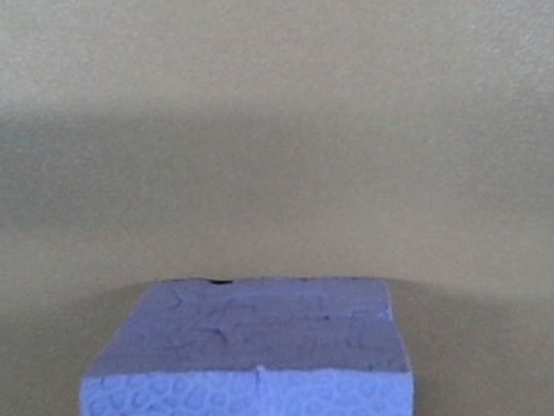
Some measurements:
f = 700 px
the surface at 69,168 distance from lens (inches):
7.1
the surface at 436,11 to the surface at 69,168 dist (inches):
3.9
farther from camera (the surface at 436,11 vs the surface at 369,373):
surface at 436,11
